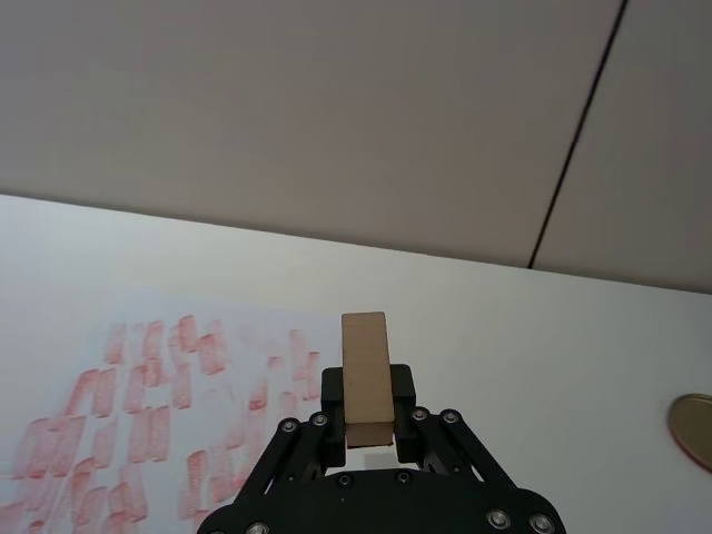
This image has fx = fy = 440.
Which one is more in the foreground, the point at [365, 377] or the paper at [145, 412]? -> point at [365, 377]
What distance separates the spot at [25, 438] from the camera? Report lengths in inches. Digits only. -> 11.5
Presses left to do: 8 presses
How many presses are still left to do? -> There are 8 presses left to do.
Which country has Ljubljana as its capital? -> Slovenia
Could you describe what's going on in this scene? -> A black robotic gripper is holding a wooden block above a white surface. To the left is a white sheet covered in reddish rectangular marks, and a round gold-coloured object sits at the right edge. Behind the surface is a plain greyish panel with a dark seam.
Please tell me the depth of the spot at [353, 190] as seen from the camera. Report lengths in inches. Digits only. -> 16.5
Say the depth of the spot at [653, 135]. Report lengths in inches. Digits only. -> 13.1
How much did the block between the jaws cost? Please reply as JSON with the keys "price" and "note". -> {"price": null, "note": "The photo doesn't show what the block cost, so I can't tell."}
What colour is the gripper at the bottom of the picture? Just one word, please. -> Black
